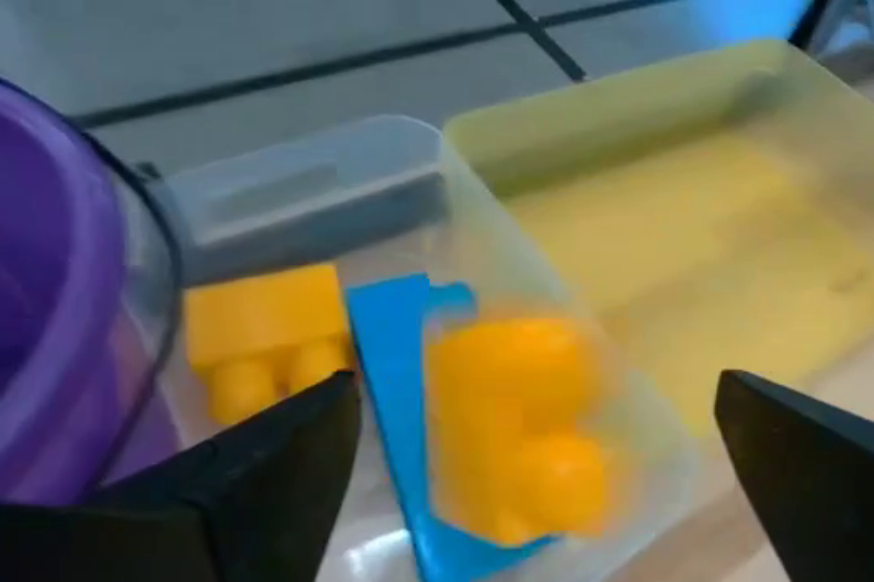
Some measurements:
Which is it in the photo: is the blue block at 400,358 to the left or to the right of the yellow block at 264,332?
Right
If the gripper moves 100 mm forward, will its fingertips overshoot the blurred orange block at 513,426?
Yes
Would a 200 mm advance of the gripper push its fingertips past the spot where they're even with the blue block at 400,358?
Yes
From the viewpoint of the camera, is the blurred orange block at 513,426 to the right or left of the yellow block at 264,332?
Right
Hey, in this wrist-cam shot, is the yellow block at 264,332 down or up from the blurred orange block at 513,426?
Up
